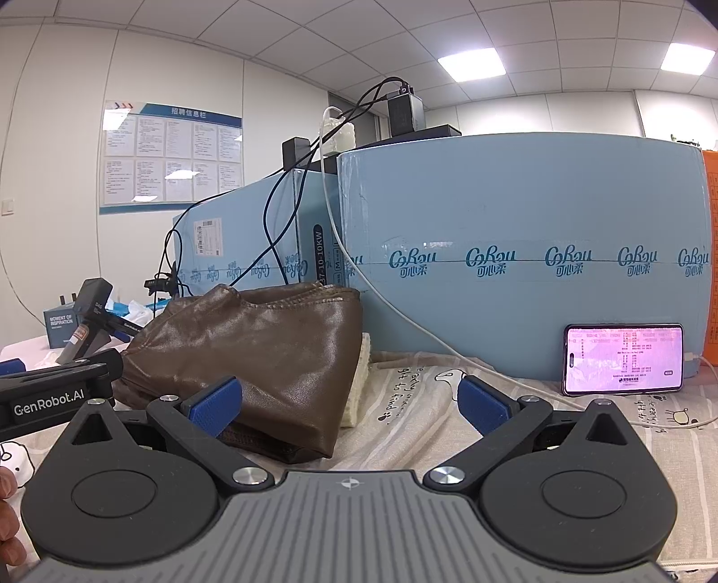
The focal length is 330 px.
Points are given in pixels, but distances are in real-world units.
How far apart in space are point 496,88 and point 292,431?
4094 millimetres

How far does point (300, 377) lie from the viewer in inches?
9.56

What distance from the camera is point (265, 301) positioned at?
383 millimetres

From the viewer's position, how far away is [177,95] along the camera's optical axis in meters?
1.874

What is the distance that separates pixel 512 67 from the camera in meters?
2.482

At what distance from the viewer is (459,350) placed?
353 millimetres

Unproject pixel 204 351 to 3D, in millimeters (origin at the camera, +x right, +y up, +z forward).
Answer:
(-125, -46, 270)

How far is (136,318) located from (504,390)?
0.761 meters

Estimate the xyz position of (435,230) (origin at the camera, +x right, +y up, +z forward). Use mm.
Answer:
(93, 73, 347)

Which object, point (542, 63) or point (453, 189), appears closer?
point (453, 189)

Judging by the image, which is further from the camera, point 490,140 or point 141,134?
point 141,134

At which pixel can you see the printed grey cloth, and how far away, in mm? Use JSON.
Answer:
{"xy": [431, 404], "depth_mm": 261}

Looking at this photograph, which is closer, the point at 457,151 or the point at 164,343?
the point at 164,343

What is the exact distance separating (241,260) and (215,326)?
26.0cm

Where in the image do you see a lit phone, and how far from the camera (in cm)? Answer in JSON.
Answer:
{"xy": [624, 359], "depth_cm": 25.8}

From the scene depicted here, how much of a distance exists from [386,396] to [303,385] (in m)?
0.109

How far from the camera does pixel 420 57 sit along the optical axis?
2.498 metres

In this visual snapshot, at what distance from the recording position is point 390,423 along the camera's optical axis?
0.261 m

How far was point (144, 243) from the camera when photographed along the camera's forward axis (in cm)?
185.2
